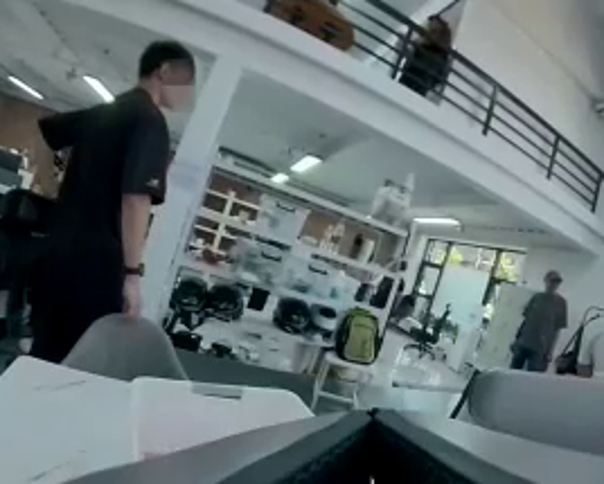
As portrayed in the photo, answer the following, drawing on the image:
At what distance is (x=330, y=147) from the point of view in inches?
170.88

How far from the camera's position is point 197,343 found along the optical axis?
10.023ft

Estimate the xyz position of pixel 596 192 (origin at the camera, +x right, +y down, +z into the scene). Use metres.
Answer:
(4.388, -0.763, 3.914)

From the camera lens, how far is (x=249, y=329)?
9.835 ft

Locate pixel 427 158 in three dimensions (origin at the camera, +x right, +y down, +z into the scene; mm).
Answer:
(1201, -824, 3095)

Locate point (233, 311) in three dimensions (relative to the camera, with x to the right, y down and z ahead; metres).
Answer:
(-0.595, 0.595, 2.912)

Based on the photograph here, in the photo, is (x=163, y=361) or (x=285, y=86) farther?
(x=285, y=86)

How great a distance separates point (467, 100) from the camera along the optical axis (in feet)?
11.001

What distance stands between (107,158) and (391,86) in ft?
8.130

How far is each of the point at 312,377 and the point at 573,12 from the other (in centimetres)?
609.1

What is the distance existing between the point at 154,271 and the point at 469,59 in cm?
402.3

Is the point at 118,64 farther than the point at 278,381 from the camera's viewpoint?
Yes

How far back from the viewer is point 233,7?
2.436 m

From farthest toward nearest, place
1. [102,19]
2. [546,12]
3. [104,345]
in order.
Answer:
[546,12]
[102,19]
[104,345]

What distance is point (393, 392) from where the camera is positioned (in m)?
3.358

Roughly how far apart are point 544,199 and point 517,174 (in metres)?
0.629

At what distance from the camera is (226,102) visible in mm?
2623

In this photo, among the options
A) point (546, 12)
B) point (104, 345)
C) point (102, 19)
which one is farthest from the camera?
point (546, 12)

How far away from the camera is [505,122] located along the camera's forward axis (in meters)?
3.418

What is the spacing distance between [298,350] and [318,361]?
0.235m

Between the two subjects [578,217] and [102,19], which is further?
[578,217]

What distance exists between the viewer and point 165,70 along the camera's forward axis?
4.152 feet

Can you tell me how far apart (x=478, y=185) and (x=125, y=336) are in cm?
340.8
